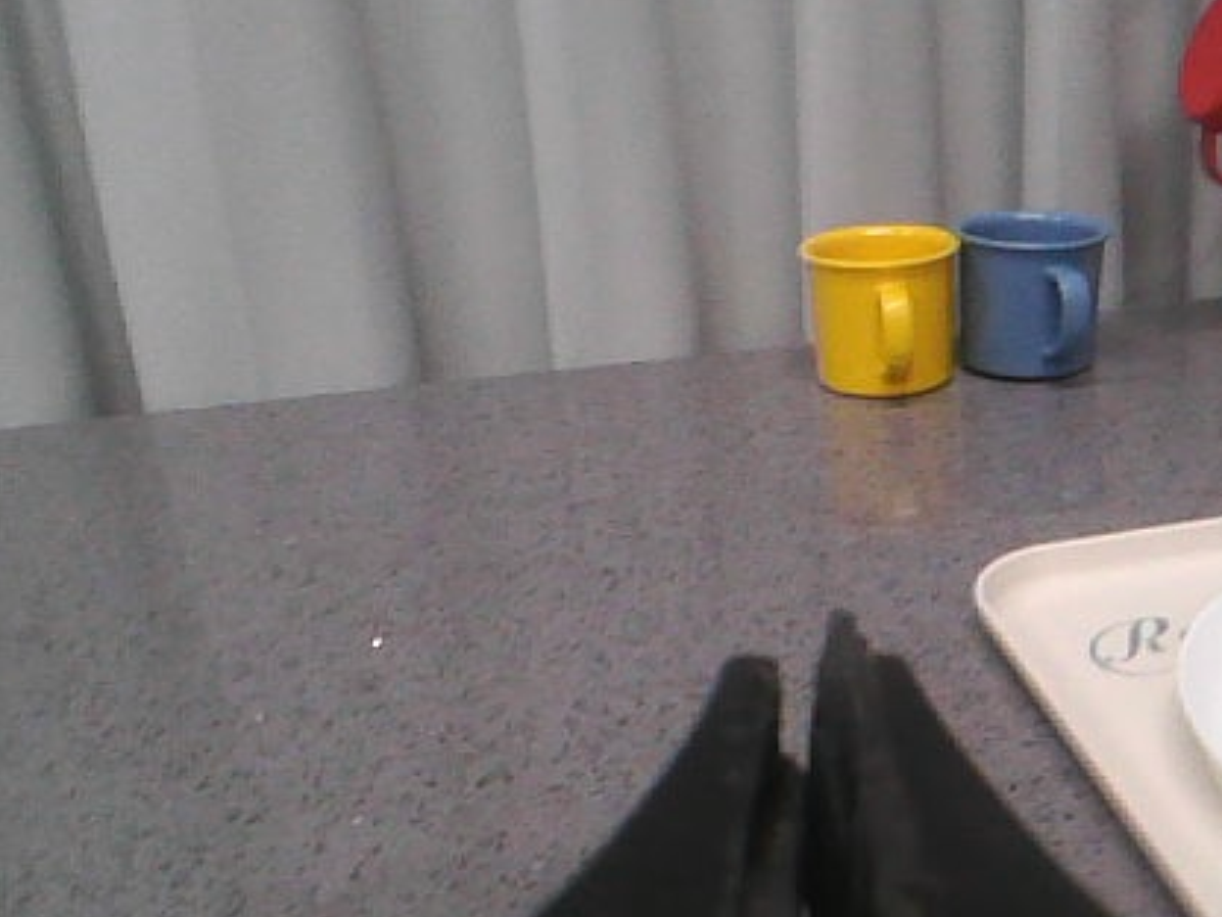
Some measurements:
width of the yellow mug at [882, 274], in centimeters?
6.6 centimeters

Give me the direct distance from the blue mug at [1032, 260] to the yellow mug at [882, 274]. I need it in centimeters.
7.2 centimeters

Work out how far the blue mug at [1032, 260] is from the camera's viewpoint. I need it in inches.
26.4 inches

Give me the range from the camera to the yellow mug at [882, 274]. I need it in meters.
0.656 meters

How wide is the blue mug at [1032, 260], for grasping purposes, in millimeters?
67 millimeters

